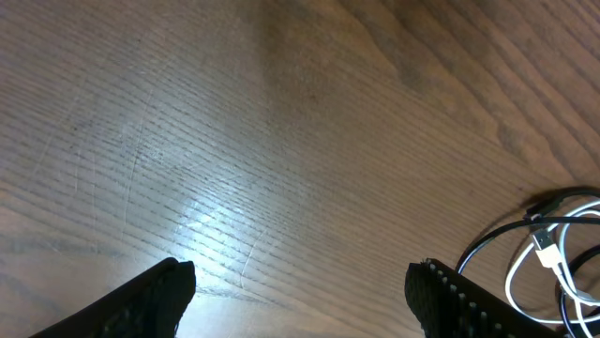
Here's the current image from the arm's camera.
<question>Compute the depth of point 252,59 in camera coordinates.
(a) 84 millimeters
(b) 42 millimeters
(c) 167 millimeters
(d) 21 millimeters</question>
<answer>c</answer>
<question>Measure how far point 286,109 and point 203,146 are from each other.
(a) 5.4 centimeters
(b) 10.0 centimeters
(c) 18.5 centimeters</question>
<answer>a</answer>
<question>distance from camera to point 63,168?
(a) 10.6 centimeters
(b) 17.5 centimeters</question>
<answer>b</answer>
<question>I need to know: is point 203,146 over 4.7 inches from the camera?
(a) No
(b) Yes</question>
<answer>b</answer>
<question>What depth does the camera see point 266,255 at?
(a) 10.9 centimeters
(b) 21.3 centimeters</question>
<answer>b</answer>
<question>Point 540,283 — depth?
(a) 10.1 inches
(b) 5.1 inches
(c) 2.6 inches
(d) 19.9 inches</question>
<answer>a</answer>
